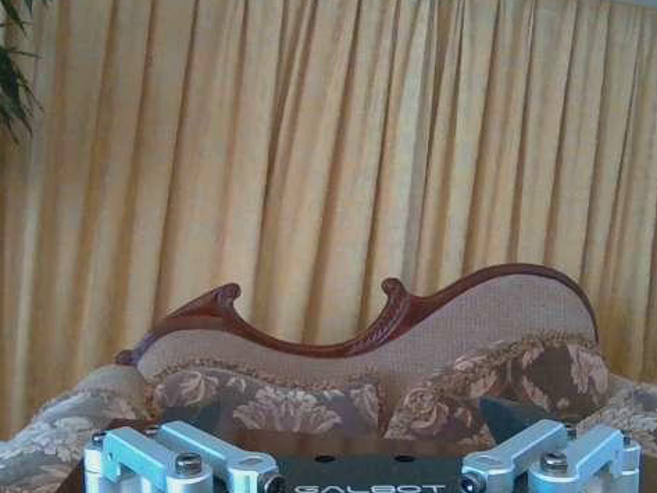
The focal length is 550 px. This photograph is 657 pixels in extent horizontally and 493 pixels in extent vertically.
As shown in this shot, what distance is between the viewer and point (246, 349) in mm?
1788

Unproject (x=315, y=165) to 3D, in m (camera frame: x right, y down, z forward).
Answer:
(-0.055, -0.347, 2.414)

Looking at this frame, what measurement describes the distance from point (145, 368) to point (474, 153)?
169.6cm

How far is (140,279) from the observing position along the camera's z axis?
2.30 m

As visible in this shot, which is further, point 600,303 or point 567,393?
point 600,303

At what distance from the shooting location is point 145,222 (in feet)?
7.54

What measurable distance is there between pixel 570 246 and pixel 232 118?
1.66 m

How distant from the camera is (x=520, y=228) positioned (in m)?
2.59

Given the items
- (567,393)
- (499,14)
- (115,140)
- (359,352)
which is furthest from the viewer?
(499,14)

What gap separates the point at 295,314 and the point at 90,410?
3.894 ft

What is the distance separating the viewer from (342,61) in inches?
95.60

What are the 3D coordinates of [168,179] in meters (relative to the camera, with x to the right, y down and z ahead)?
(-0.671, -0.277, 2.316)

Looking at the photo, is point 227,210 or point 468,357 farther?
point 227,210

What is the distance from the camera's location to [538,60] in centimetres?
259.5

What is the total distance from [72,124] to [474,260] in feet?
6.00

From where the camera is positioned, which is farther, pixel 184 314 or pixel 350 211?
pixel 350 211

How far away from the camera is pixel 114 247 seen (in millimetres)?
2284

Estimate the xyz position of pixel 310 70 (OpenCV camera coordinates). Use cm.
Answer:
(-7.9, -75.8, 241.3)

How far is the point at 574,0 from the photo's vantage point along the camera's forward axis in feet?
8.58

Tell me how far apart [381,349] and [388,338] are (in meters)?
0.05

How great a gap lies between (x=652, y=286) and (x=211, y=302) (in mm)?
2153

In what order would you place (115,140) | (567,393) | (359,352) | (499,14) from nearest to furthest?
(567,393), (359,352), (115,140), (499,14)

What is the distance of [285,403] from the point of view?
159.4 centimetres
